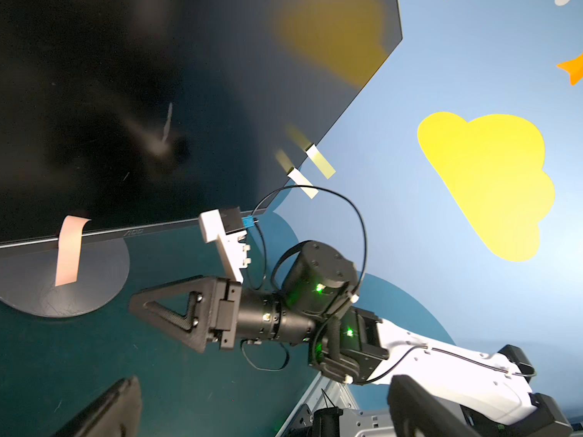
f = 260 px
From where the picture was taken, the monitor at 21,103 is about 0.132 meters away.
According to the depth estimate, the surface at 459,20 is 0.613 meters from the camera.
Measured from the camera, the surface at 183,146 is 0.245 meters away.
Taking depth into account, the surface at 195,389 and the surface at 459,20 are 0.875 meters apart.
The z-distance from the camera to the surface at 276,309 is 0.274 meters.
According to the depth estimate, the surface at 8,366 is 0.267 meters from the camera.
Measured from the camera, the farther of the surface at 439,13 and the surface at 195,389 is the surface at 439,13.
